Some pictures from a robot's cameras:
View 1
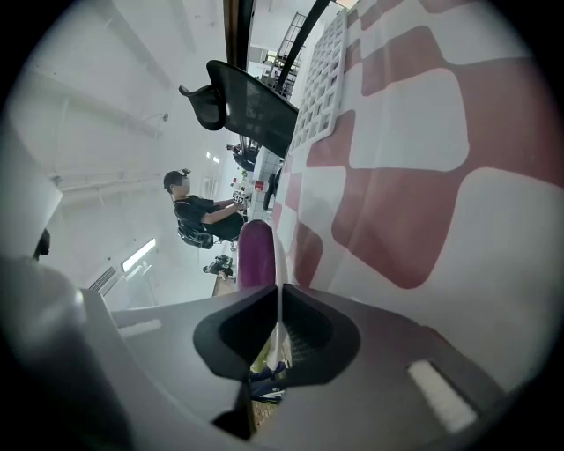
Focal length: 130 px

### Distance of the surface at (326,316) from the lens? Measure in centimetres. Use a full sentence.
In this image, the depth of the surface at (326,316) is roughly 6.1 cm.

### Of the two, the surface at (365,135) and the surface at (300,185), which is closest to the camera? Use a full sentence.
Of the surface at (365,135) and the surface at (300,185), the one in front from the camera's view is the surface at (365,135).

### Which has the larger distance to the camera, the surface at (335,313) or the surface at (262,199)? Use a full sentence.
Of the surface at (335,313) and the surface at (262,199), the more remote from the camera is the surface at (262,199).

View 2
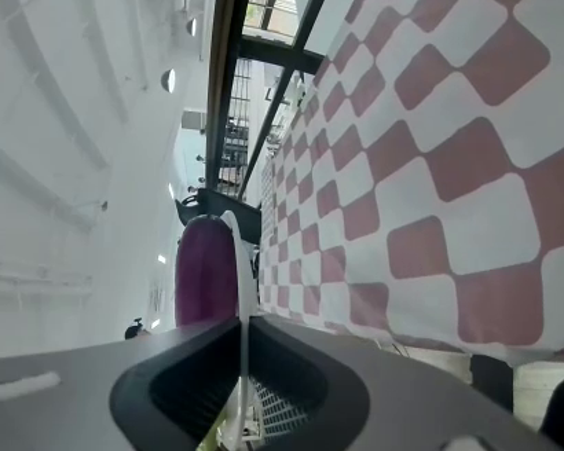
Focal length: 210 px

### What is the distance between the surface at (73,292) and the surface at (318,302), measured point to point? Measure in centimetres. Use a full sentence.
The Euclidean distance from the surface at (73,292) to the surface at (318,302) measures 474.1 cm.

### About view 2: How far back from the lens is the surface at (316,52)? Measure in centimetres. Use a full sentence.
The range from the camera to the surface at (316,52) is 56.2 cm.

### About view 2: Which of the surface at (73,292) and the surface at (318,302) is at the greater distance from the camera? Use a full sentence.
When the surface at (73,292) and the surface at (318,302) are compared by camera distance, the farther is the surface at (73,292).

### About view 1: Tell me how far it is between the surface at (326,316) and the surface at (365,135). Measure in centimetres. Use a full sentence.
The direct distance between the surface at (326,316) and the surface at (365,135) works out to 14.4 cm.

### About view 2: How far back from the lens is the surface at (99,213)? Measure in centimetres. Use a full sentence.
The distance between the lens and the surface at (99,213) is 339.9 cm.

